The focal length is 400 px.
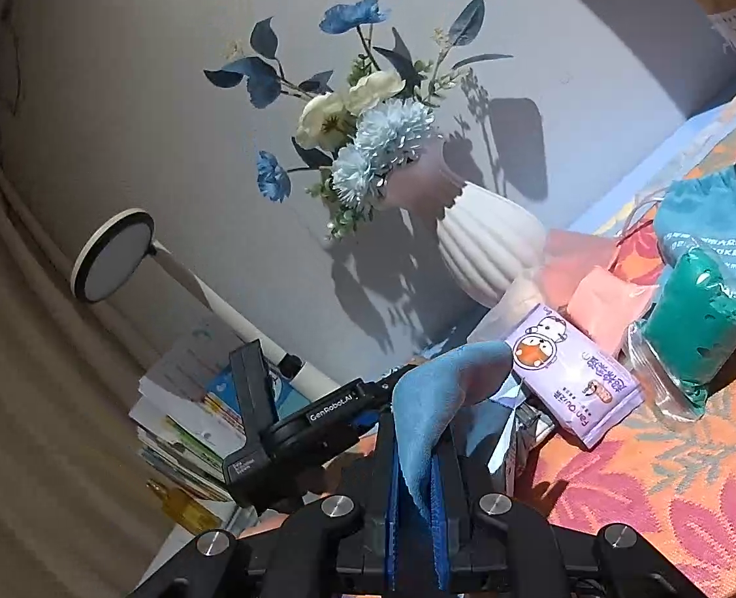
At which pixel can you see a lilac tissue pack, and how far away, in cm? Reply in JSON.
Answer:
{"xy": [578, 380], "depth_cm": 17.0}

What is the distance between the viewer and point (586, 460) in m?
0.159

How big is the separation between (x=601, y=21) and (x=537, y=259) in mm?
275

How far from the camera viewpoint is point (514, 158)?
0.403m

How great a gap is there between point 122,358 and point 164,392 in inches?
14.72

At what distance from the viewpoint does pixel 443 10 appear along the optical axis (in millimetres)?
343

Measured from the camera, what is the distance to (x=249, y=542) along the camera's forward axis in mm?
69

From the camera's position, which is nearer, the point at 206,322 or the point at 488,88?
the point at 488,88

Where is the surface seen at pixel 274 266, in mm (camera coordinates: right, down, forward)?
(-141, -50, 595)

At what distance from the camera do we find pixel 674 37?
258 mm

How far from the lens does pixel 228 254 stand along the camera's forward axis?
61.6 centimetres

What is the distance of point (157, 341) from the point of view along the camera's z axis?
0.820 m

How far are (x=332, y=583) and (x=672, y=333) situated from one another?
5.71 inches

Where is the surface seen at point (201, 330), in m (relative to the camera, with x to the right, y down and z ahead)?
(-0.294, 0.051, 0.665)

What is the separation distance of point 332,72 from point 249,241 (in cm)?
28.3

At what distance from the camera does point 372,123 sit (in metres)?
0.297

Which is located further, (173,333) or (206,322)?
(173,333)

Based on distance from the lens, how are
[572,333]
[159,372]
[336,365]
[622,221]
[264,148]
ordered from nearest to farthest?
[572,333] < [622,221] < [264,148] < [159,372] < [336,365]

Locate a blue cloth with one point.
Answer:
(435, 389)
